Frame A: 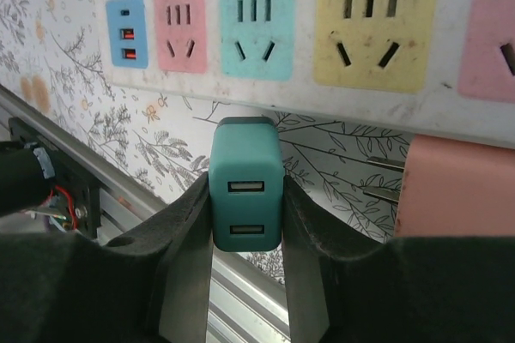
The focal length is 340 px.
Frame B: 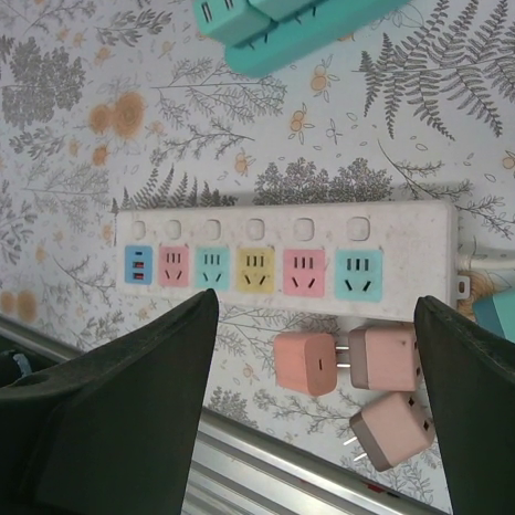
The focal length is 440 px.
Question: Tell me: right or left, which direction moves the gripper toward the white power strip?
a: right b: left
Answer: a

